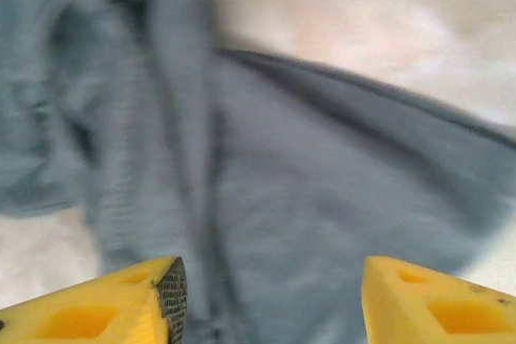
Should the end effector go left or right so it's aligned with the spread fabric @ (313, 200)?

right

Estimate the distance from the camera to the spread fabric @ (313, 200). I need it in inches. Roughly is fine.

9 inches

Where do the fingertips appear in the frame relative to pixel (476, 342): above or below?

above

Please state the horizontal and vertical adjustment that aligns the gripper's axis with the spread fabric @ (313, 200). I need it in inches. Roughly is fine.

right 1 inch; down 3 inches

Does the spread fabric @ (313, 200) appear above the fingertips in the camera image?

yes

